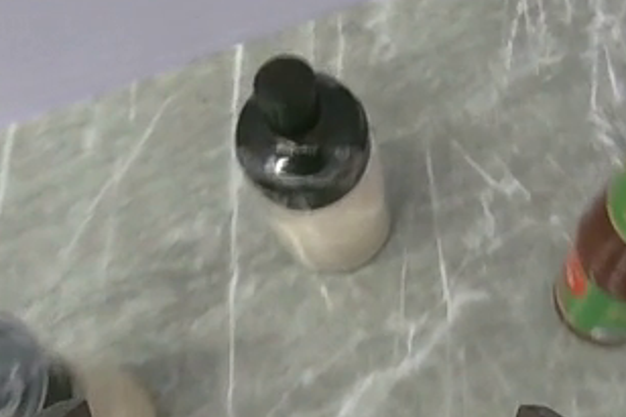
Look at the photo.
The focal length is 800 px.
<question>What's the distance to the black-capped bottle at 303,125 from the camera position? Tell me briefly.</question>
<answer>I'd say 323 millimetres.</answer>
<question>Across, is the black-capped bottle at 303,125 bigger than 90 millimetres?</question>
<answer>no</answer>
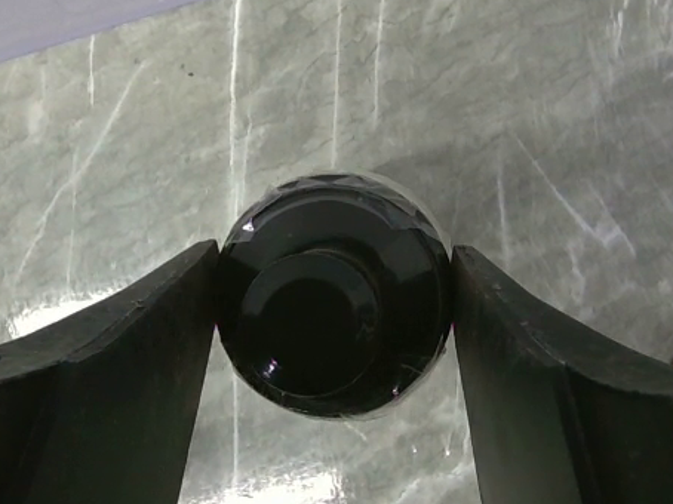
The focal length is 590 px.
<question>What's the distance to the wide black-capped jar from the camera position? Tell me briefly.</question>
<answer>I'd say 119 millimetres.</answer>
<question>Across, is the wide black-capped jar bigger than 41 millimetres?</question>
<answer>yes</answer>
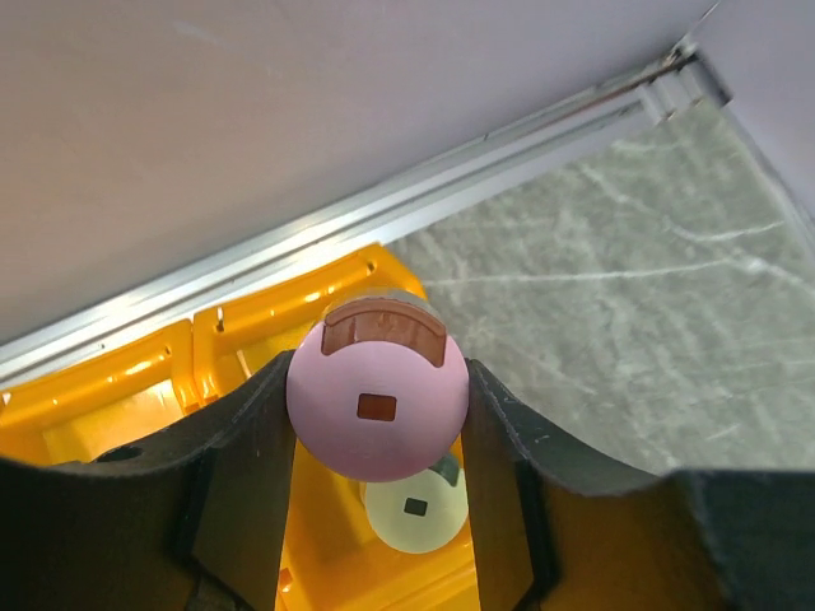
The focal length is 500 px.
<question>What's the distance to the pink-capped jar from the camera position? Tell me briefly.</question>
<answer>I'd say 124 millimetres.</answer>
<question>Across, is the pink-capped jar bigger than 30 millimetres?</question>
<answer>yes</answer>
